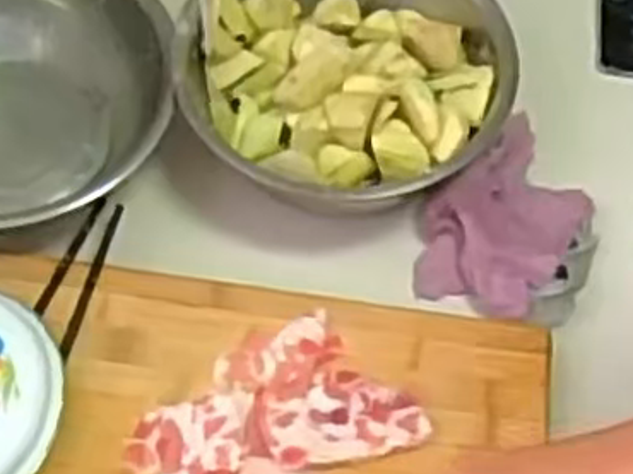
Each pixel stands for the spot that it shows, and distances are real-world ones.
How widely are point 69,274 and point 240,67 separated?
173 mm

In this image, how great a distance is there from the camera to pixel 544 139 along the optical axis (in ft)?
2.49

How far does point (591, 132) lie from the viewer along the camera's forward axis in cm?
77.6

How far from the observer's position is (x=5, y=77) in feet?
2.52

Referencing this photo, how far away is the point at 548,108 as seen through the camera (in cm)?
77.4

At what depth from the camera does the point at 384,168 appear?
67.7 centimetres

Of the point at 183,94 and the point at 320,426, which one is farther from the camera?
the point at 183,94

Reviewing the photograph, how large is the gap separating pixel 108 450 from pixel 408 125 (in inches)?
10.42

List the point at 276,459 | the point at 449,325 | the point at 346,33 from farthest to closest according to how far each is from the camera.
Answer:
1. the point at 346,33
2. the point at 449,325
3. the point at 276,459

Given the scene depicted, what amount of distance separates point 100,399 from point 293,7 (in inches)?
11.45

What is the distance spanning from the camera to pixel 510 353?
25.84 inches

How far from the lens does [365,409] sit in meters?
0.62

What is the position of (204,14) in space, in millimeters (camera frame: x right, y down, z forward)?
(-73, -144, 713)

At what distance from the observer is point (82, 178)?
749mm

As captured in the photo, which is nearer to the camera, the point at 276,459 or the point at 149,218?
the point at 276,459

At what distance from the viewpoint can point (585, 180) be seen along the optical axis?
0.74 meters

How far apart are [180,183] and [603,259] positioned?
0.916 feet

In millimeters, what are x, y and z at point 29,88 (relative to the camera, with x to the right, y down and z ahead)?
(-201, -104, 771)

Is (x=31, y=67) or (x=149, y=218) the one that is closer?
(x=149, y=218)

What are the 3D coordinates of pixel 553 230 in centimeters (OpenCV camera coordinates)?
(15.3, -0.4, 71.3)

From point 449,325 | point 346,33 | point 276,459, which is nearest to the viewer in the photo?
point 276,459

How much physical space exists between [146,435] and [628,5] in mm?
488

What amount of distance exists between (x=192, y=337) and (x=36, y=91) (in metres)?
0.23
